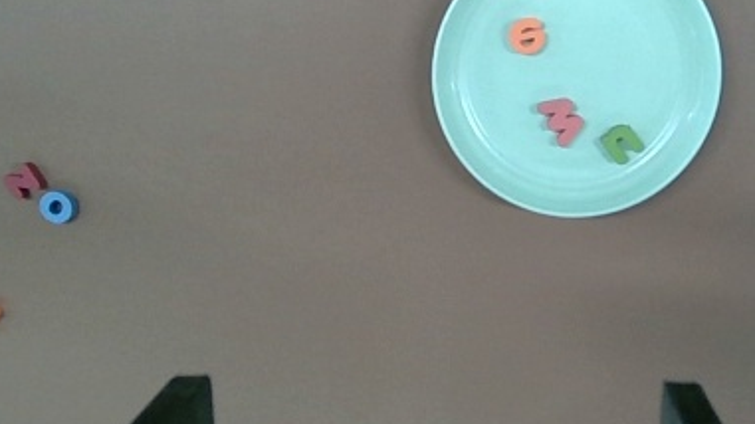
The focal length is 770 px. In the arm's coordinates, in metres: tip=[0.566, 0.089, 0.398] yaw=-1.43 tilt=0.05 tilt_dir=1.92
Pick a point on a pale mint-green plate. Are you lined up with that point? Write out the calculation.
Pale mint-green plate: at (629, 52)
Where the gripper would land: (502, 133)
Error right in the picture ≈ 0.090 m
Error up in the picture ≈ 0.058 m
Picture right, in the arm's axes = (cos(yaw), sin(yaw)) = (cos(-1.43), sin(-1.43)) = (0.140, -0.990)
Picture up, in the arm's axes = (-sin(yaw), cos(yaw)) = (0.990, 0.140)
Move = error right × picture right + error up × picture up = 0.090 × (0.140, -0.990) + 0.058 × (0.990, 0.140) = (0.070, -0.081) m
Goal = tip + move = (0.566, 0.089) + (0.070, -0.081) = (0.636, 0.008) m
Length of the move = √(0.070² + (-0.081)²) = 0.107 m
Lined up (within 0.02 m)? 0.107 ≥ 0.02, so no
